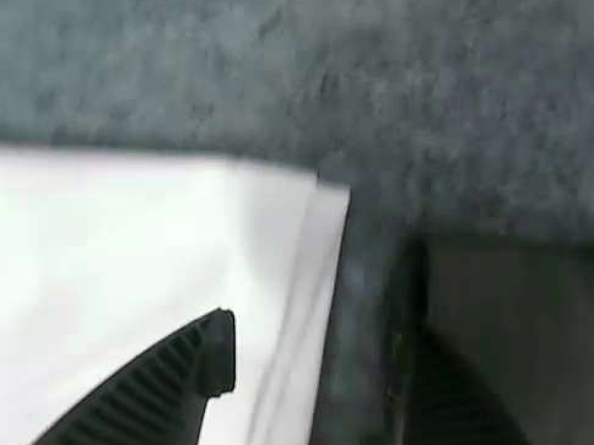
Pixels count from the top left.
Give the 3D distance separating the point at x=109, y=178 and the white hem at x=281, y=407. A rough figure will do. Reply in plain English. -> I get 85 millimetres.
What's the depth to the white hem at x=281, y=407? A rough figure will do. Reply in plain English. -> It's roughly 167 millimetres from the lens.
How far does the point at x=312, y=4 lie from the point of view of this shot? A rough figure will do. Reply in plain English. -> Estimated at 139 millimetres.
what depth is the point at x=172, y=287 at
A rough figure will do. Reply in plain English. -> About 155 millimetres.
